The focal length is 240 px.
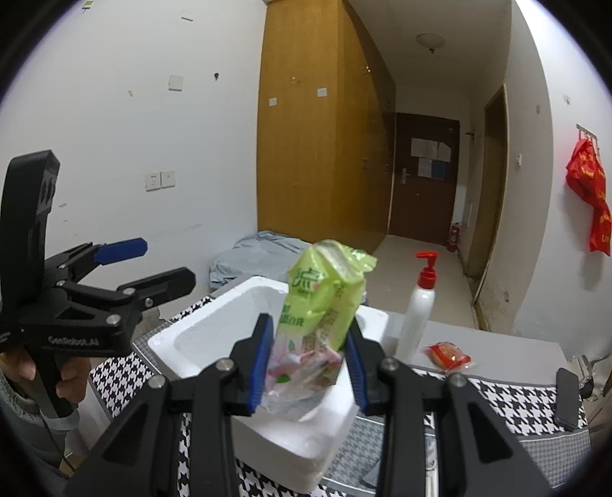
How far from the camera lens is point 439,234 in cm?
334.1

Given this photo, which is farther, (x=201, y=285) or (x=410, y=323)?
(x=201, y=285)

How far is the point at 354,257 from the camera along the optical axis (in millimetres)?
112

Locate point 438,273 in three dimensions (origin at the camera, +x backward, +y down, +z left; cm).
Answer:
(-243.0, 15.8, -154.6)

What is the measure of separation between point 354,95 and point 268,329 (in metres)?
1.774

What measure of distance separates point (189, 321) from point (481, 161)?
119.84 inches

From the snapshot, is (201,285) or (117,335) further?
(201,285)

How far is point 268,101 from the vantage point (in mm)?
1331

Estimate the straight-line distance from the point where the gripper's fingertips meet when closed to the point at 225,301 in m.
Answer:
0.152

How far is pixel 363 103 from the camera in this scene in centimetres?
155.9

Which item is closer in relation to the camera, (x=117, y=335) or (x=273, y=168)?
(x=117, y=335)

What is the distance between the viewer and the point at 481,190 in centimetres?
200.4

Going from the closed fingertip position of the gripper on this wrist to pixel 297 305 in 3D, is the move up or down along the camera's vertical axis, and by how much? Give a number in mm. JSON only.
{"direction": "up", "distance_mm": 18}

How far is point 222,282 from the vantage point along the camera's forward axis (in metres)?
1.276

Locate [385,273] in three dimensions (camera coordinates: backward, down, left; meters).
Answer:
(-2.437, 0.142, -0.850)

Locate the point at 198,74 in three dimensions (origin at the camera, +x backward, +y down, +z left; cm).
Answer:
(-88.7, -103.3, 60.3)

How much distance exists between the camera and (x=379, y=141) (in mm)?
2262

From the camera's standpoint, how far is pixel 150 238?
0.971 metres

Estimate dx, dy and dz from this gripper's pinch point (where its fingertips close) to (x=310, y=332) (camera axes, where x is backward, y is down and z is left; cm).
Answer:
(3.6, -0.7, 0.0)

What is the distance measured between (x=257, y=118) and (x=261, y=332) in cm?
170.3

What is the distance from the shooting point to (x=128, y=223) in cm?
84.3

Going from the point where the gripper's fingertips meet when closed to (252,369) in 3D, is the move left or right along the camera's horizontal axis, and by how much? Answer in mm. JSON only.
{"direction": "left", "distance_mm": 21}

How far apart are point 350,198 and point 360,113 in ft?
2.310

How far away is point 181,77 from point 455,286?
9.481 ft

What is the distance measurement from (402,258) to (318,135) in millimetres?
2058

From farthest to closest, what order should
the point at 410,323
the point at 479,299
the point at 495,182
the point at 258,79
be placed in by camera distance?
1. the point at 495,182
2. the point at 479,299
3. the point at 258,79
4. the point at 410,323

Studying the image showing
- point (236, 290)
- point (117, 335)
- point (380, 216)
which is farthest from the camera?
point (380, 216)
